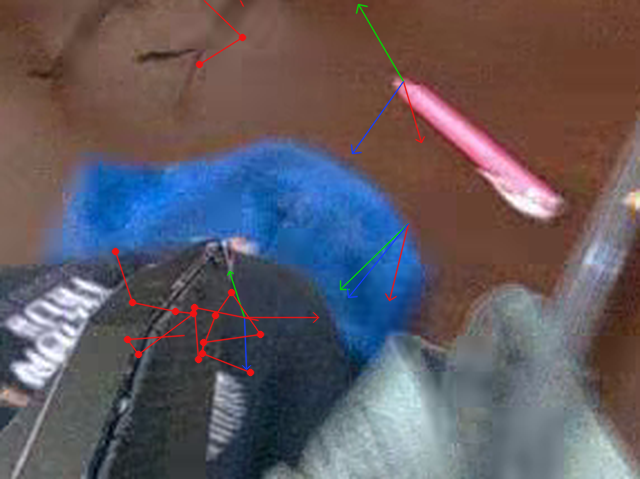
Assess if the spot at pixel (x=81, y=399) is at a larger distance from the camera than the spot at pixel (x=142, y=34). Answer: no
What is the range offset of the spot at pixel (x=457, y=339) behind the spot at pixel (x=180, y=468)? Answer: 9.3 inches
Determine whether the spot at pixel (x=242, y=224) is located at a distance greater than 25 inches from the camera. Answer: no
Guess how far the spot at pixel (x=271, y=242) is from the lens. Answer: 16.1 inches
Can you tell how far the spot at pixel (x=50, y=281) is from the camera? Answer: 11.2 inches
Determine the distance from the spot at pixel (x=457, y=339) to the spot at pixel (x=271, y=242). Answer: 4.5 inches
